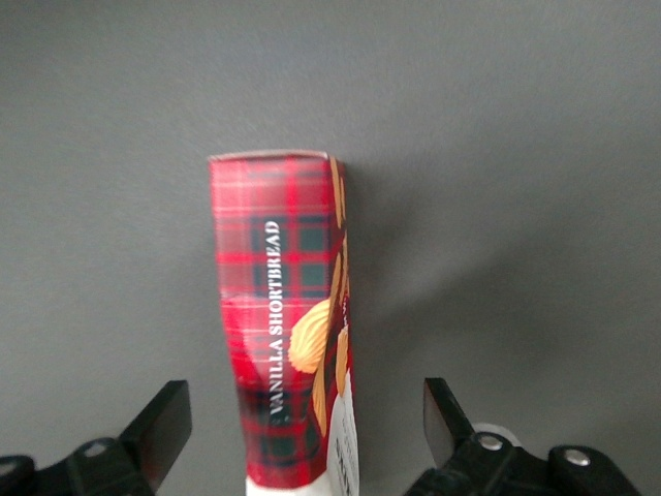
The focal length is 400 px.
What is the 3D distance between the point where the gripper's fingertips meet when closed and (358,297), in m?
0.088

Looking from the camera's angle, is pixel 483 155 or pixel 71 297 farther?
pixel 71 297

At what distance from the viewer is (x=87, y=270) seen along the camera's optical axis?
250mm

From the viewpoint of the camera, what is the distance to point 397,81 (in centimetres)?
22.3

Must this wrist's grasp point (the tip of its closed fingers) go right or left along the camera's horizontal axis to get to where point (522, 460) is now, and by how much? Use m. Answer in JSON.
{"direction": "right", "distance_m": 0.060}

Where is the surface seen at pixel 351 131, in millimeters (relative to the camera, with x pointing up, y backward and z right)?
(69, -229, 10)

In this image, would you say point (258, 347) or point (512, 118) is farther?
point (512, 118)

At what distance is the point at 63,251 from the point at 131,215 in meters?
0.051

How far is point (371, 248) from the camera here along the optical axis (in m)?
0.239

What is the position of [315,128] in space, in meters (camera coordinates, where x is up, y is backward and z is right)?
(0.071, -0.229, -0.010)

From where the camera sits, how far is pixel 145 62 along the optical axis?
0.227m

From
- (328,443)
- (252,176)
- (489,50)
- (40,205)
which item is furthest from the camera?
(40,205)

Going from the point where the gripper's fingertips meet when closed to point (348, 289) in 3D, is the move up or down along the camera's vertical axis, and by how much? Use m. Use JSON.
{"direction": "up", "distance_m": 0.032}

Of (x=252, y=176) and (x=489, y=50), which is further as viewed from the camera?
(x=489, y=50)

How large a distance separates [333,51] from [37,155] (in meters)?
0.186

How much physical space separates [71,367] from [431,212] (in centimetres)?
25.2

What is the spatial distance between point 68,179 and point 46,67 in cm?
6.4

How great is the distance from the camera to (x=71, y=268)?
0.822 feet

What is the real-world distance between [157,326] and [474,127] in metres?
0.227

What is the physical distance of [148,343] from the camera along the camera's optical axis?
10.11 inches

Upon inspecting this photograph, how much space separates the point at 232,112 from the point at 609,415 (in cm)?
29.6

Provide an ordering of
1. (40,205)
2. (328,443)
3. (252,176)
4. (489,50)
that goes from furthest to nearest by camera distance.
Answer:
(40,205)
(489,50)
(328,443)
(252,176)

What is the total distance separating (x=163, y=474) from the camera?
126 millimetres

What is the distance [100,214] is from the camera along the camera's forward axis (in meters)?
0.244

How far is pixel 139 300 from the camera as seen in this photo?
0.827 ft

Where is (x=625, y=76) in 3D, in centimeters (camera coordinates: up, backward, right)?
(9.6, -21.7, 15.9)

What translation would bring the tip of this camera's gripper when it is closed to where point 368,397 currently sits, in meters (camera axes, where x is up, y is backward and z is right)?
(-0.039, -0.092, 0.034)
